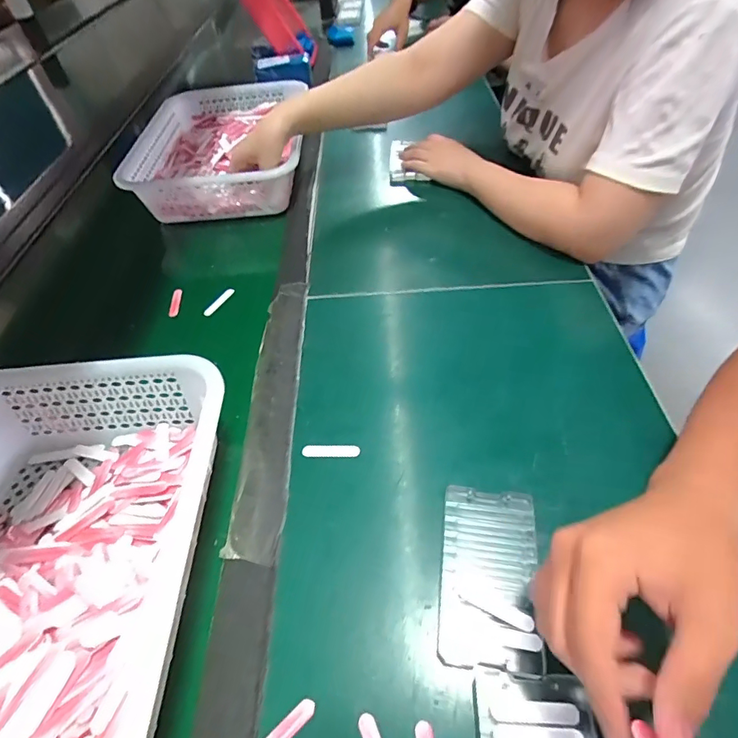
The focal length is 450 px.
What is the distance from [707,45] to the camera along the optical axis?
0.45 m

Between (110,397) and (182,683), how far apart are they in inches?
9.63

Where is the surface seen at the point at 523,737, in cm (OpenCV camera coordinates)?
(9.1, 21.6, 26.5)

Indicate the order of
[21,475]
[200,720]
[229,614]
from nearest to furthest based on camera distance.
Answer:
[200,720] < [229,614] < [21,475]

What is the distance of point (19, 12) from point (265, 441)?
1.86m

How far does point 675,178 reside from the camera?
1.646 feet

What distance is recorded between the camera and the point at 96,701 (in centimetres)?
25.8

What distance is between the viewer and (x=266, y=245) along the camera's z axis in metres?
0.71

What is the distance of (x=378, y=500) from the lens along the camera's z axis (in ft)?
1.26

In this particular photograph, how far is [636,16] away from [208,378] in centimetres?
59.4

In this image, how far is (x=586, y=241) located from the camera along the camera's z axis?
60.0cm

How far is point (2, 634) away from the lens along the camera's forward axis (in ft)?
0.91

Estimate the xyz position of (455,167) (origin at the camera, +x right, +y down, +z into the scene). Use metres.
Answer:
(0.132, -0.307, 0.686)

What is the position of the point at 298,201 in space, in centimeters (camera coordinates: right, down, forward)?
(-11.2, -26.6, 71.9)

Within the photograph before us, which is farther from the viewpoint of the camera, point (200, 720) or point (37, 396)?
point (37, 396)

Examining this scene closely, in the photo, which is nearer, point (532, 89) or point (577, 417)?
point (577, 417)

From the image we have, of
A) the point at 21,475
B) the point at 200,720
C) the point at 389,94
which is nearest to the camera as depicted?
the point at 200,720

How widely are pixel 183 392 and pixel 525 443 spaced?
317mm

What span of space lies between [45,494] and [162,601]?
20.2 centimetres

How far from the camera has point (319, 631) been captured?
31.9 cm

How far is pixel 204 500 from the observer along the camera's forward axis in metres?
0.39

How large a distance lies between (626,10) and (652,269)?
0.40 m

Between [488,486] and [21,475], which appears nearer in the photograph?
[488,486]
